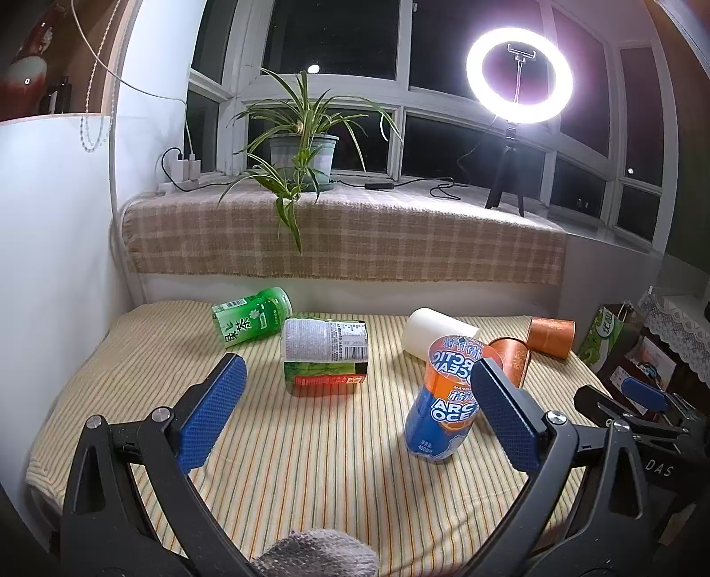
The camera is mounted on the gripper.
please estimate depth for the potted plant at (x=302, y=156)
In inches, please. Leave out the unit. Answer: 14.2
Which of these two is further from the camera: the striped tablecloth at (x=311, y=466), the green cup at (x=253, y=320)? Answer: green cup
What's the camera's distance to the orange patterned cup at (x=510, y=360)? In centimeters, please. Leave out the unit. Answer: 29.4
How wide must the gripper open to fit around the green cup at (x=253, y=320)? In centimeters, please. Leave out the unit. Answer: 6.5
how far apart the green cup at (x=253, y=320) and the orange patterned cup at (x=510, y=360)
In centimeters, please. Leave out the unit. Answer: 35.2
